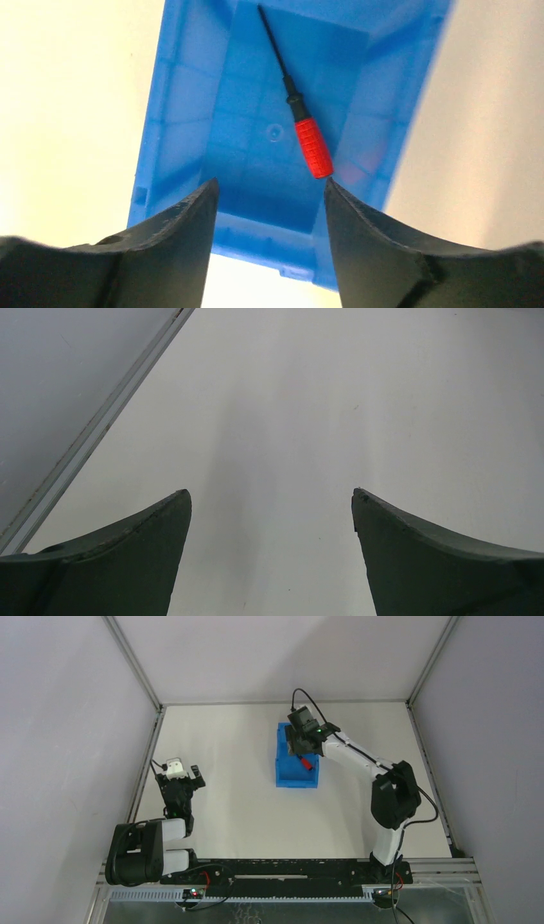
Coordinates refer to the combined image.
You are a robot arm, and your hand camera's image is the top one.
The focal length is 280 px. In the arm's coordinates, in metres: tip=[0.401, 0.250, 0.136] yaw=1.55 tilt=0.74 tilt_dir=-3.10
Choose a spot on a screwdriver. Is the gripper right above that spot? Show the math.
Screwdriver: pixel (313, 146)
Spot straight below the gripper: (279, 152)
Error right in the picture ≈ 0.031 m
Error up in the picture ≈ 0.008 m
Picture right, in the arm's axes = (cos(yaw), sin(yaw)) = (cos(1.55), sin(1.55)) = (0.021, 1.000)
Picture up, in the arm's axes = (-sin(yaw), cos(yaw)) = (-1.000, 0.021)
Move = error right · picture right + error up · picture up = 0.031 · (0.021, 1.000) + 0.008 · (-1.000, 0.021) = (-0.007, 0.031) m
New position = tip + move = (0.401, 0.250) + (-0.007, 0.031) = (0.394, 0.281) m
Length of the move = √((-0.007)² + 0.031²) = 0.032 m
Lined up (within 0.02 m)? 0.032 ≥ 0.02, so no
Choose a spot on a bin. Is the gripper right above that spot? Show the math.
Bin: pixel (192, 102)
Spot straight below the gripper: (279, 152)
Error right in the picture ≈ -0.062 m
Error up in the picture ≈ 0.046 m
Picture right, in the arm's axes = (cos(yaw), sin(yaw)) = (cos(1.55), sin(1.55)) = (0.021, 1.000)
Picture up, in the arm's axes = (-sin(yaw), cos(yaw)) = (-1.000, 0.021)
Move = error right · picture right + error up · picture up = -0.062 · (0.021, 1.000) + 0.046 · (-1.000, 0.021) = (-0.047, -0.061) m
New position = tip + move = (0.401, 0.250) + (-0.047, -0.061) = (0.354, 0.189) m
Length of the move = √((-0.047)² + (-0.061)²) = 0.077 m
Lined up (within 0.02 m)? 0.077 ≥ 0.02, so no
